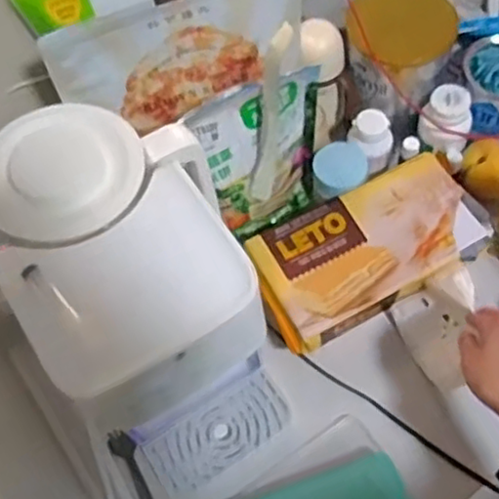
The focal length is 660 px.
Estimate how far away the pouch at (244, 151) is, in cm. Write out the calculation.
Edges: (186, 127), (317, 69)
Real size ≈ 16.1 cm
Size in pixels = sqrt((317 - 186)^2 + (127 - 69)^2) = 143 px
Distance = focal length * real size / size in pixels = 660 * 16.1 / 143 = 74.3 cm
